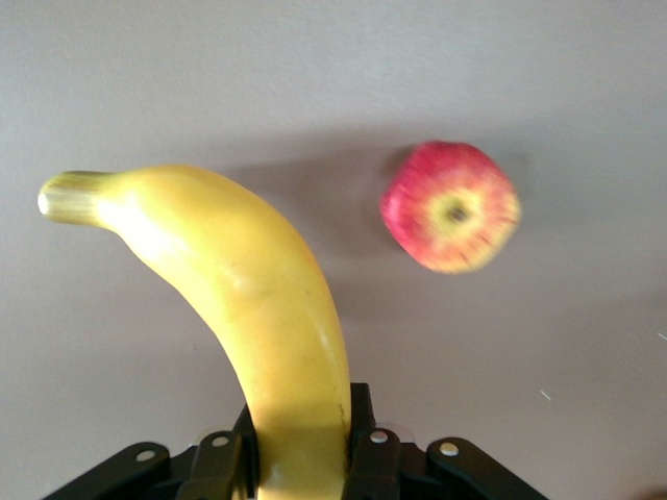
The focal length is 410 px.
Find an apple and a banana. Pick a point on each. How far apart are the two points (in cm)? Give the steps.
Apple: pixel (450, 207), depth ~ 19.7 cm
Banana: pixel (223, 247), depth ~ 11.4 cm
Difference across the image ~ 9.0 cm
Depth difference = 19.7 - 11.4 = 8.3 cm
Total distance = sqrt(difference across the image**2 + depth difference**2) = sqrt(9.0**2 + 8.3**2) = 12.2 cm
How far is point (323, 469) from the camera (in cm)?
12.3
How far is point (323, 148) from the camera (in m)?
0.25
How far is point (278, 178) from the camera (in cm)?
25.6
